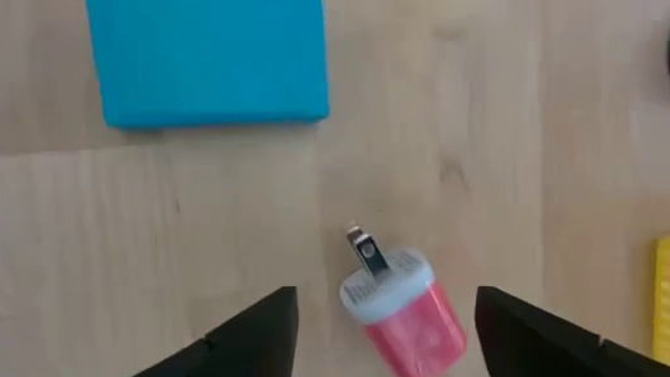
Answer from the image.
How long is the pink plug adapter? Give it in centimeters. 5.6 cm.
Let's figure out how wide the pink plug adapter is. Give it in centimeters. 2.7 cm.
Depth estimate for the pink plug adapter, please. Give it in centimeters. 12.7 cm.
